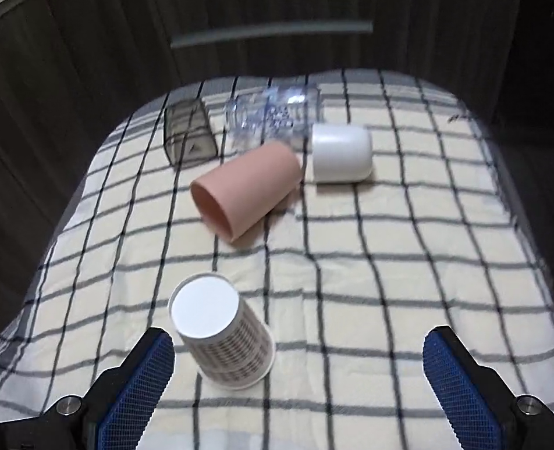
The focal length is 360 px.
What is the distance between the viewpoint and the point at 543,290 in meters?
0.280

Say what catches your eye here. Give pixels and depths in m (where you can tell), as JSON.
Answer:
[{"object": "dark square cup", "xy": [188, 132]}, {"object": "checkered paper cup", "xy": [223, 335], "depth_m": 0.219}, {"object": "white cup", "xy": [342, 154], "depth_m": 0.361}, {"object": "pink cup", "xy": [249, 190], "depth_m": 0.340}, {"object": "clear glass", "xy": [275, 111]}, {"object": "checked cloth", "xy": [380, 277], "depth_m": 0.323}]

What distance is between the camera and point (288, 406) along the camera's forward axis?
261mm

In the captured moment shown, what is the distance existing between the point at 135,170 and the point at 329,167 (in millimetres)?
274

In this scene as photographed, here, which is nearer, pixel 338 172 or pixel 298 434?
pixel 298 434

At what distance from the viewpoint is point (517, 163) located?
80.5 cm

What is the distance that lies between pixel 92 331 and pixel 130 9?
92.1 centimetres

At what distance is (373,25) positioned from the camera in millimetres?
827

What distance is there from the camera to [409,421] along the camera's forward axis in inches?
9.35

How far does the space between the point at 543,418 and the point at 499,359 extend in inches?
9.53

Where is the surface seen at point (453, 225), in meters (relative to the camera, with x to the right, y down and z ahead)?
(0.184, 0.000, 0.345)

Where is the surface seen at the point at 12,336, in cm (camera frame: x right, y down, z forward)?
(-31.8, 12.8, 32.6)

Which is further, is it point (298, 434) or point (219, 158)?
point (219, 158)

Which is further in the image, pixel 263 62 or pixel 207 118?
pixel 263 62

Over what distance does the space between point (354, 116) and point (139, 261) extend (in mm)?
338

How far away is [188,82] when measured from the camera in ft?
3.401

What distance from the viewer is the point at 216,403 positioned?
26.9cm

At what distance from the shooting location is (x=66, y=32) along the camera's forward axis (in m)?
0.880
